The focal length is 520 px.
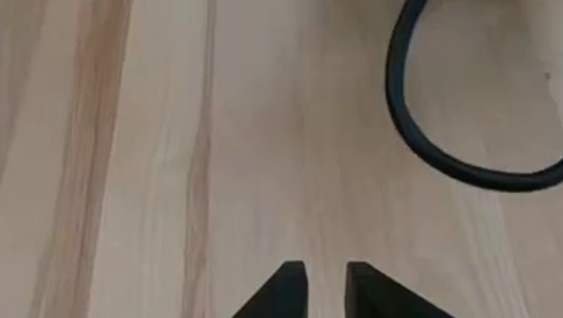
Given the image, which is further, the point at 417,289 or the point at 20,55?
the point at 20,55

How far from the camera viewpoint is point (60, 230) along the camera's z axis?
213mm

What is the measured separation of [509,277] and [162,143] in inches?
6.44

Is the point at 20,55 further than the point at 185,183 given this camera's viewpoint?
Yes

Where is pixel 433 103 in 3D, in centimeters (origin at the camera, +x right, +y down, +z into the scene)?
(7.7, -2.8, 26.5)

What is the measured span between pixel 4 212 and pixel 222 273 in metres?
0.095

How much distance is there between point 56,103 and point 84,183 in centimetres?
4.6

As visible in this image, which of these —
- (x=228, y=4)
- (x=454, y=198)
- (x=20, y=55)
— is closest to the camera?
(x=454, y=198)

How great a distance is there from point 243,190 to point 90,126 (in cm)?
7.8

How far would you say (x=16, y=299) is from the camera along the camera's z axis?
0.646 ft

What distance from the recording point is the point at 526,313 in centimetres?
21.2

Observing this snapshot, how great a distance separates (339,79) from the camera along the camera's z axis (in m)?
0.268

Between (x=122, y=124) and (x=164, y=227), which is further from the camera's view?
(x=122, y=124)

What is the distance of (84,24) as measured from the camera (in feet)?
0.890

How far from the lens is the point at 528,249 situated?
22.7 centimetres

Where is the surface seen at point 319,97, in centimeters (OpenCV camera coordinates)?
(1.9, -3.0, 26.1)

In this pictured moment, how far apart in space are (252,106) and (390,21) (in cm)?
9.8

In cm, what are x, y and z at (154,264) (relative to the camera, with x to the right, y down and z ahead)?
(-5.2, 4.3, 20.9)

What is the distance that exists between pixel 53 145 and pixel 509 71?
0.234m

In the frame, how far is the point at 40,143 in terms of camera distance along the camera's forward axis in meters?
0.233

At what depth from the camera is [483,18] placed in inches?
11.85

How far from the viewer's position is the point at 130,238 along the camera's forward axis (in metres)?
0.214

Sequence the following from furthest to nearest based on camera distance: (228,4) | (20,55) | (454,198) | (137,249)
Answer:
(228,4)
(20,55)
(454,198)
(137,249)
